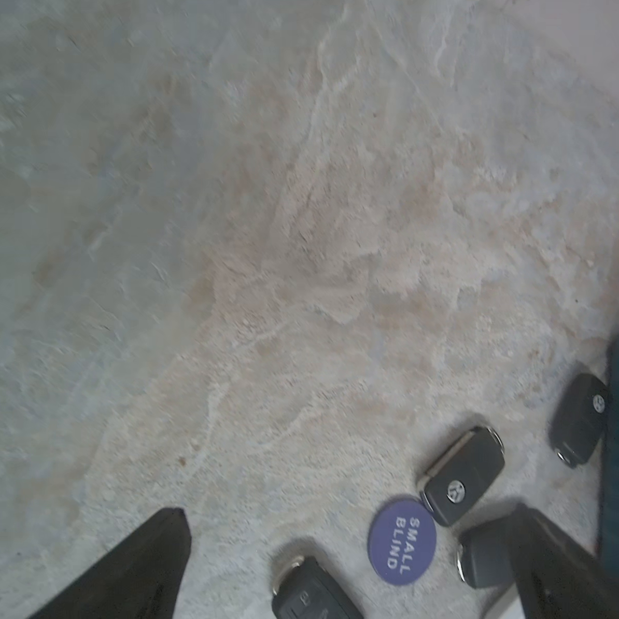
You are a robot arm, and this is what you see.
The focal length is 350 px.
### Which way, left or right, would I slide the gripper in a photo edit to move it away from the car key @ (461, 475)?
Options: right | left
left

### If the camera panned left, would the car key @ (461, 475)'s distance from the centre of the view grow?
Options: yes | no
yes

